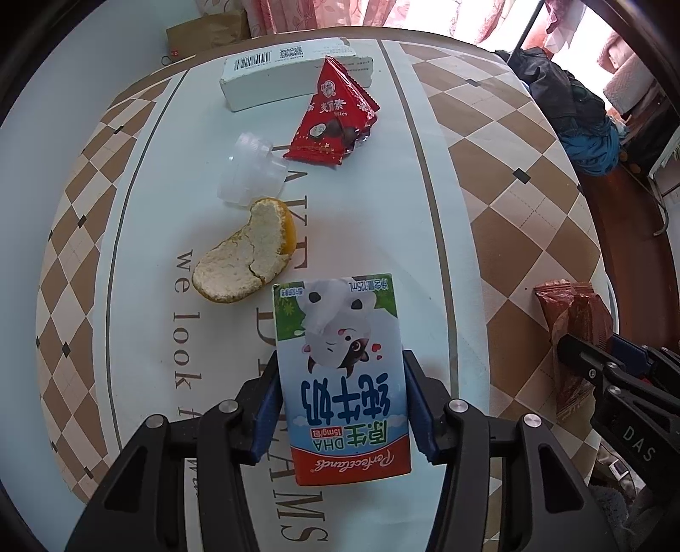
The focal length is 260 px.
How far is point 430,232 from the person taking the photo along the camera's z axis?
13.4cm

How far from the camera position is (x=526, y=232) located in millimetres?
135

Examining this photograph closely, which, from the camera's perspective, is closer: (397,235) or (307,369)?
(307,369)

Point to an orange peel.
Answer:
(246,251)

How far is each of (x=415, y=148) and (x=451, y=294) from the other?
0.095m

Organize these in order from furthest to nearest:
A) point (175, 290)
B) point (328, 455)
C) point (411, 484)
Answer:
point (175, 290), point (411, 484), point (328, 455)

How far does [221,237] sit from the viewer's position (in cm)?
13.5

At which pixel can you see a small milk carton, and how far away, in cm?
[340, 373], 8.9 cm

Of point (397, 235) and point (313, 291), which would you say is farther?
point (397, 235)

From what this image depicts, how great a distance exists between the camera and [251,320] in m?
0.126

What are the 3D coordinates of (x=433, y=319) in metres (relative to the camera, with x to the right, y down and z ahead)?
(0.046, 0.016, 0.126)

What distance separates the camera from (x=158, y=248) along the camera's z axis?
135 millimetres

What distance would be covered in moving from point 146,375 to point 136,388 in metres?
0.015

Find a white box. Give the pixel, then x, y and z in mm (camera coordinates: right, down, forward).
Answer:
(293,72), at (-33, -147, 131)

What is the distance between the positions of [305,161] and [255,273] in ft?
0.245

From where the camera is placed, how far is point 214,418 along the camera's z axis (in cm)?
6.5

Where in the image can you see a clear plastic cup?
[251,169]

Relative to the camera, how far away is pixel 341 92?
11.3 centimetres

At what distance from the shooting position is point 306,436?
3.32 inches

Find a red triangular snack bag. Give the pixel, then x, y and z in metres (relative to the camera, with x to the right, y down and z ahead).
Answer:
(336, 114), at (-0.003, -0.096, 0.122)

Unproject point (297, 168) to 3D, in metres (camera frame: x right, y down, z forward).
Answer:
(-0.026, -0.071, 0.143)
